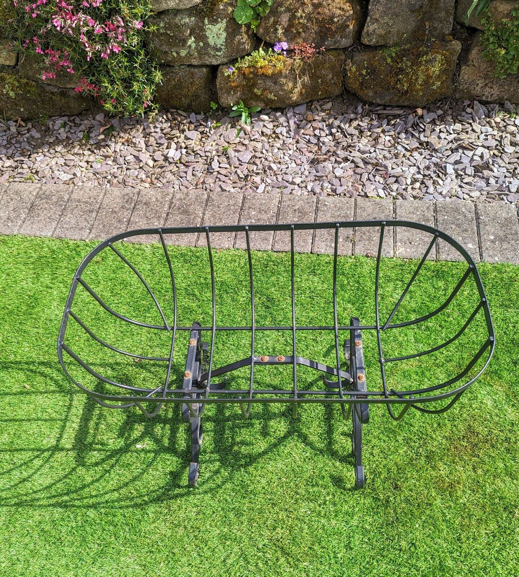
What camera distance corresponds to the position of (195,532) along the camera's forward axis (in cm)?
218

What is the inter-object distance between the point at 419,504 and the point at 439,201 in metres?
1.92

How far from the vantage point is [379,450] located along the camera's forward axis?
237 centimetres

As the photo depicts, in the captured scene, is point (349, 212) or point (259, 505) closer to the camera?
point (259, 505)

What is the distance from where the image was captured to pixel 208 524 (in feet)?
7.20

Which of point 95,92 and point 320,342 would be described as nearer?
point 320,342

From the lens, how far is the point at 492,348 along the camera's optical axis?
5.26 feet

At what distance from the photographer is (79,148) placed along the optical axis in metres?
3.89

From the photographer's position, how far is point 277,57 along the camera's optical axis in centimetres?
362

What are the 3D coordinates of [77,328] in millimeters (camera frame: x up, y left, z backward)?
(-233, 1057, -2918)

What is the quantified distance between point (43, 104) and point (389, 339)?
324 cm

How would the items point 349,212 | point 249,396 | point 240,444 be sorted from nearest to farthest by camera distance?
1. point 249,396
2. point 240,444
3. point 349,212

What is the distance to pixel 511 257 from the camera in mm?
2992

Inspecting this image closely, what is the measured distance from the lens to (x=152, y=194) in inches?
138

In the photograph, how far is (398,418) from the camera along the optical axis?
1.87m

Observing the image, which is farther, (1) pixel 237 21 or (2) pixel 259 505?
(1) pixel 237 21

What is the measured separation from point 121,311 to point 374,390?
149cm

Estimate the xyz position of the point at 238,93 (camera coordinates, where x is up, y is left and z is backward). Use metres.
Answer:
(1.47, 0.16, -3.79)

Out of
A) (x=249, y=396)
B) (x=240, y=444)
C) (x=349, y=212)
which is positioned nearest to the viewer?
(x=249, y=396)

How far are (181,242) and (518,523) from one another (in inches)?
92.3

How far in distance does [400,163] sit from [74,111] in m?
2.57

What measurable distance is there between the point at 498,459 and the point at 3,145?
4028mm

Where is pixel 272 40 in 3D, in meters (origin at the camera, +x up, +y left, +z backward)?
(1.80, -0.10, -3.65)
